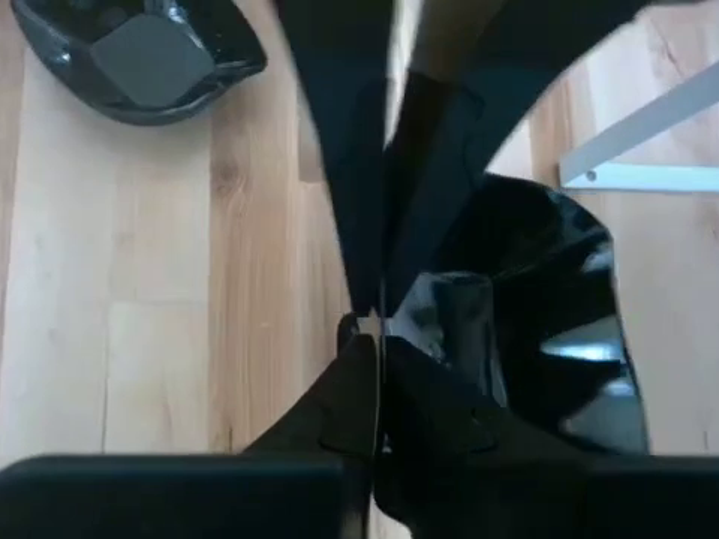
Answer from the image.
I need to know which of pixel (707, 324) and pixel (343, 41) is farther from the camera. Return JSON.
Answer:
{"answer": "pixel (707, 324)"}
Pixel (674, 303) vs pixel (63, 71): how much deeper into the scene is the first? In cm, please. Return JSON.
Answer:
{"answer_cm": 7.7}
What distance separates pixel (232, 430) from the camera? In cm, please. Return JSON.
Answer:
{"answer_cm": 21.8}
